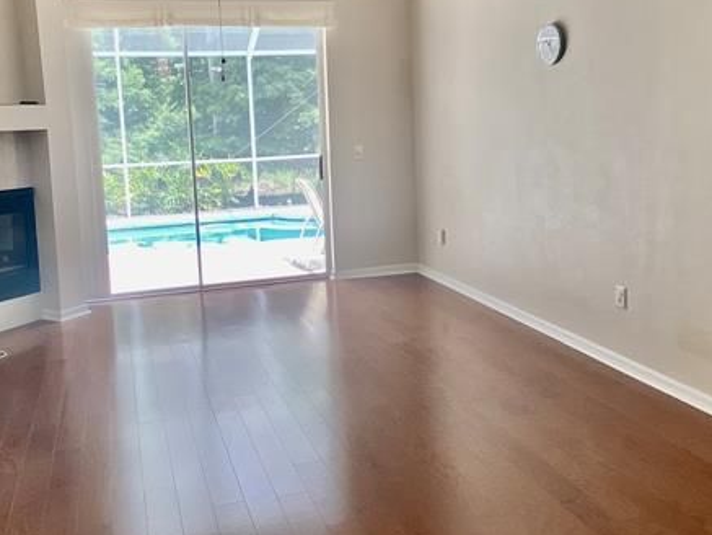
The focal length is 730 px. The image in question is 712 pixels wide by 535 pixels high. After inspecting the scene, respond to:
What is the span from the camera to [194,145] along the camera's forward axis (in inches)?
232

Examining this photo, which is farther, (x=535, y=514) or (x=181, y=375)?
(x=181, y=375)

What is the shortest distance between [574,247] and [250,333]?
213 cm

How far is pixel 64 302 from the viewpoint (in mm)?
5394

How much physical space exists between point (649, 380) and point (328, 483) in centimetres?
189

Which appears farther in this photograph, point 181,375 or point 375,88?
point 375,88

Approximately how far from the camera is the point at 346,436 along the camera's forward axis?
3.32 metres

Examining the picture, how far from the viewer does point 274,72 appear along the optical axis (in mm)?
6031

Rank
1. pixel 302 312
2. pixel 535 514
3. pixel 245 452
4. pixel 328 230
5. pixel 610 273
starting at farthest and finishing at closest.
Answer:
pixel 328 230 > pixel 302 312 > pixel 610 273 > pixel 245 452 > pixel 535 514

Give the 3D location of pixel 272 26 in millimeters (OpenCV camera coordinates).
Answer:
(-683, -1971, 5843)

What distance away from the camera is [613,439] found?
3.25 meters

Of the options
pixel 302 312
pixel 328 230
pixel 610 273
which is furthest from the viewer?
pixel 328 230

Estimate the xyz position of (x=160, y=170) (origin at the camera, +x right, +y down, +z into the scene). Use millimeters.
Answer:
(-1597, -795, 5870)

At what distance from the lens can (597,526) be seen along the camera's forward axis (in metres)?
2.59

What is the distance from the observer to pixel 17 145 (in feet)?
16.9

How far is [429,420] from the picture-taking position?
3484mm

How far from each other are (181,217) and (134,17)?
1634 mm

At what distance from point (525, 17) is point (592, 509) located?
3071 millimetres

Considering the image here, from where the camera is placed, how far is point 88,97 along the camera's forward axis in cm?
550

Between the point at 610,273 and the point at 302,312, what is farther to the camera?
the point at 302,312

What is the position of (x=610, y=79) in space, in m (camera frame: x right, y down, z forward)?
(1.35, -1.01, 3.89)

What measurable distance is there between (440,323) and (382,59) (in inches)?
98.2

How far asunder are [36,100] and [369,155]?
2728 mm
